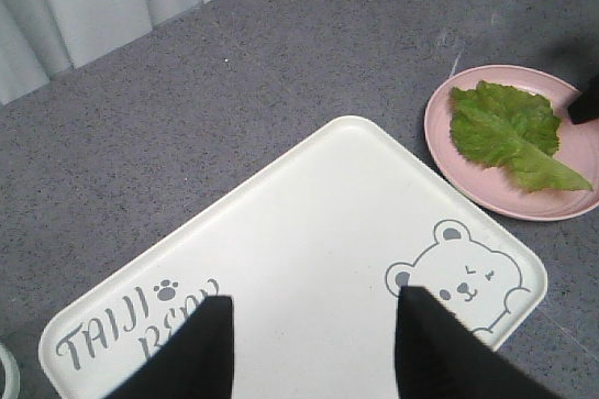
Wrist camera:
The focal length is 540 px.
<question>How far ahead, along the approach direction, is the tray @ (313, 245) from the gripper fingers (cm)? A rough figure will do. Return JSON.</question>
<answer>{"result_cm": 35}</answer>
